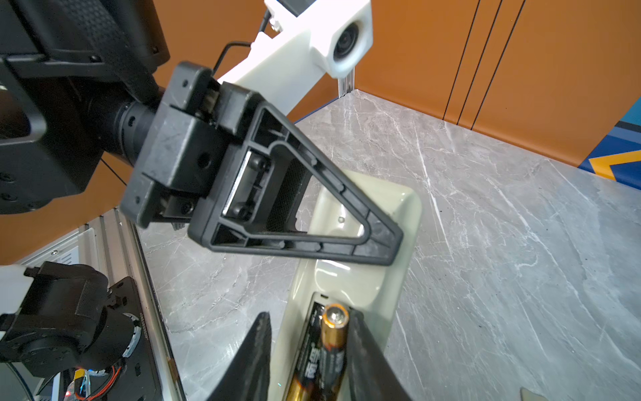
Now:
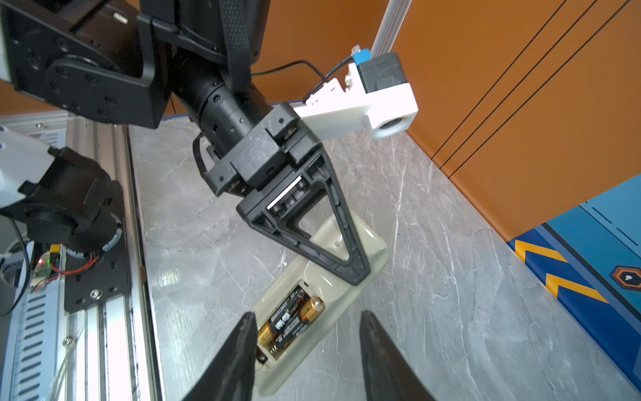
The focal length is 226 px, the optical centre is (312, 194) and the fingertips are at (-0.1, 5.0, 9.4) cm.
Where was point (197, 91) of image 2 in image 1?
[112, 127]
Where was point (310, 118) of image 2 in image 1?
[243, 80]
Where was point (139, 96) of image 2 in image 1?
[34, 158]
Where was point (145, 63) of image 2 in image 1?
[30, 116]
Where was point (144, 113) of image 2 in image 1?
[56, 177]
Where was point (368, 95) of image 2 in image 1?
[299, 17]
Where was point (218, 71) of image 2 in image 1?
[125, 91]
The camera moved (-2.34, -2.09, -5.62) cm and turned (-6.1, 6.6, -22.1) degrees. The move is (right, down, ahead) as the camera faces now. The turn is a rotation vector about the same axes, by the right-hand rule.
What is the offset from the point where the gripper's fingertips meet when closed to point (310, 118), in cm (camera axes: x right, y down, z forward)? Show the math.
Match in image 1: (243, 80)
Lens distortion: small
With the camera's turn undone = (243, 80) rotated by (6.1, -6.6, 22.1) degrees = (267, 19)
Parallax in y = 19 - 118 = -99 px
Pixels from centre = 19 - 194 = -175 px
Depth = (focal length * move down - pixels from centre * move ahead) / parallax = (226 * (-2.09) - (-175) * (-5.62)) / (-99) = (-472.34 - 983.5) / (-99) = -1455.84 / (-99) = 14.7 cm
Right of the camera ~ -0.1 cm
Down from the camera ~ -4.6 cm
Offset = (right, down, depth) - fingertips = (-0.1, -4.6, 14.7) - (-0.1, 5.0, 9.4) = (0.0, -9.6, 5.3) cm
Between the fingers? no
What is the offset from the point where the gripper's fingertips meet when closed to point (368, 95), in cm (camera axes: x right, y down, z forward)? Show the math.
Match in image 1: (299, 17)
Lens distortion: small
With the camera's turn undone = (299, 17) rotated by (6.1, -6.6, 22.1) degrees = (350, -20)
Parallax in y = -20 - 95 = -115 px
Pixels from centre = -20 - 194 = -214 px
Depth = (focal length * move down - pixels from centre * move ahead) / parallax = (226 * (-2.09) - (-214) * (-5.62)) / (-115) = (-472.34 - 1202.68) / (-115) = -1675.02 / (-115) = 14.6 cm
Right of the camera ~ 3.6 cm
Down from the camera ~ -6.0 cm
Offset = (right, down, depth) - fingertips = (3.6, -6.0, 14.6) - (-0.1, 5.0, 9.4) = (3.7, -11.0, 5.2) cm
Between the fingers? no
